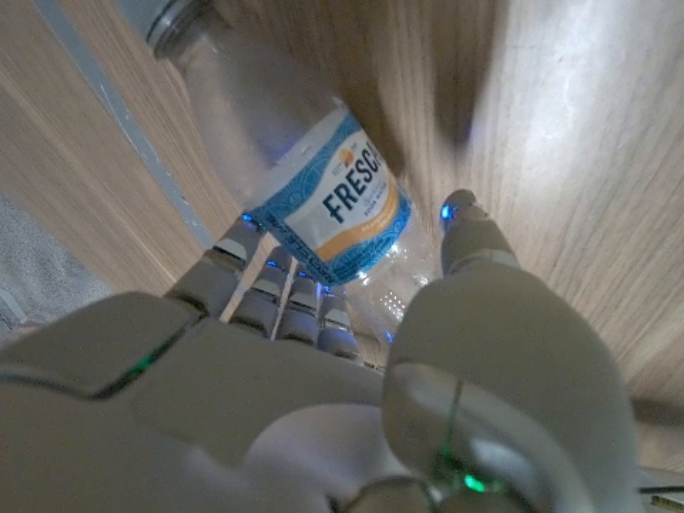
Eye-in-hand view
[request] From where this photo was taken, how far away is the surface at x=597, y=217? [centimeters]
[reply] ~15.2 cm
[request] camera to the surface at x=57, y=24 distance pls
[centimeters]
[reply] ~18.8 cm
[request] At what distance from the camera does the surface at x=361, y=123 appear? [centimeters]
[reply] ~16.3 cm
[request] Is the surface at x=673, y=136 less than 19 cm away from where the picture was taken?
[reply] yes
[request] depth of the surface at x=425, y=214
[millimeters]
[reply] ~188 mm
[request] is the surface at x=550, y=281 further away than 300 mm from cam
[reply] no
